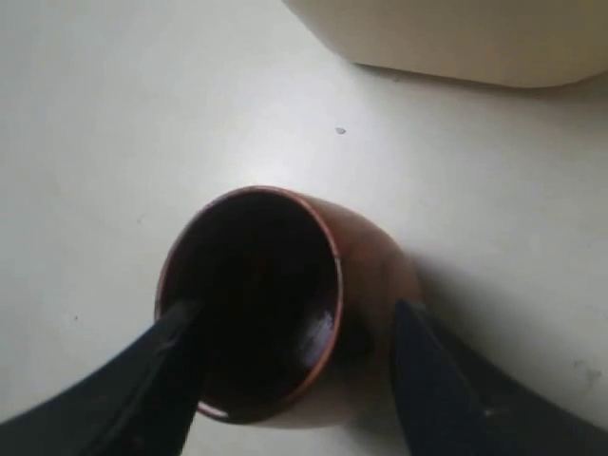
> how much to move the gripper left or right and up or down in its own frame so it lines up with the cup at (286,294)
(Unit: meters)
left by 0.005 m / down by 0.028 m
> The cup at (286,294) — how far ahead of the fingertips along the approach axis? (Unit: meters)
0.065 m
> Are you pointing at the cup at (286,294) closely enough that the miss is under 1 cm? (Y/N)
N
